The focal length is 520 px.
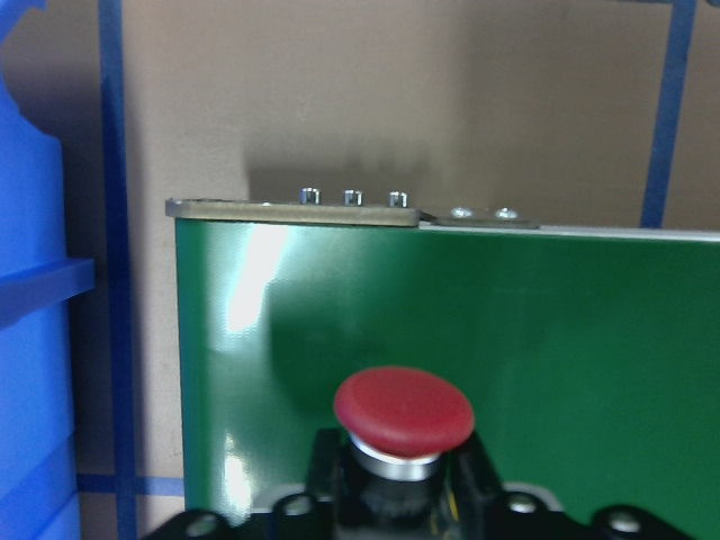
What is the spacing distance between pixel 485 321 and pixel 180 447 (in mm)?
171

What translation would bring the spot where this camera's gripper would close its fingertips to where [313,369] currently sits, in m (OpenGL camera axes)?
(-0.029, 0.024, -0.017)

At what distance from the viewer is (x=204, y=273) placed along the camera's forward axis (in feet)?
0.556

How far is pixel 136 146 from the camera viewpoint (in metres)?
0.230

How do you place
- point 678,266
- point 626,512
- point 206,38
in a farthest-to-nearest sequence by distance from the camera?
point 206,38 → point 678,266 → point 626,512

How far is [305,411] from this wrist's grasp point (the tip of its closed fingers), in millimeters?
39

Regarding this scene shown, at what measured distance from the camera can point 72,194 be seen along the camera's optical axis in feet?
0.766

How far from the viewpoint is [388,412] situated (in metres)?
0.142

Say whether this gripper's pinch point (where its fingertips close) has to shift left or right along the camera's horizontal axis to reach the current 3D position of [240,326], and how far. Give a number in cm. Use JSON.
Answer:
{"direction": "left", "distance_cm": 5.3}

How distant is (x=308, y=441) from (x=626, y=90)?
19.6 centimetres

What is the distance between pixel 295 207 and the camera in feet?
0.543

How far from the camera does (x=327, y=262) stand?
169mm

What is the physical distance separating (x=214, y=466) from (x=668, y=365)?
161mm

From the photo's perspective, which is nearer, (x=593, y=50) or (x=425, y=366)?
(x=425, y=366)

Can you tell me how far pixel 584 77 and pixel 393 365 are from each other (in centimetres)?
15.1

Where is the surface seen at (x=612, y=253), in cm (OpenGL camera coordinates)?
(8.0, 0.6, -16.8)

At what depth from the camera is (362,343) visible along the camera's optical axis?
0.175m

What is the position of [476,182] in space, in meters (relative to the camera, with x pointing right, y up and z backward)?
(0.050, 0.040, -0.232)

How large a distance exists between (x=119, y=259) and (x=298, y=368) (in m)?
0.116

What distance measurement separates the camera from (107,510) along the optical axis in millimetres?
264

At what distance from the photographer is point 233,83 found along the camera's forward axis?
224mm

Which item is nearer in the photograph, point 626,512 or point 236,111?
point 626,512

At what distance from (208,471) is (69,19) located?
0.194 meters

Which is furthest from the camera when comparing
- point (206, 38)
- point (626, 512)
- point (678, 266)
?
point (206, 38)

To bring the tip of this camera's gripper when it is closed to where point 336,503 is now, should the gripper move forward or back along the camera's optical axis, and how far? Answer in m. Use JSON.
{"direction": "back", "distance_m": 0.037}

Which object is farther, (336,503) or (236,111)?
(236,111)

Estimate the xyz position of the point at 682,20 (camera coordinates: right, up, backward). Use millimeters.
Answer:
(135, 106, -219)
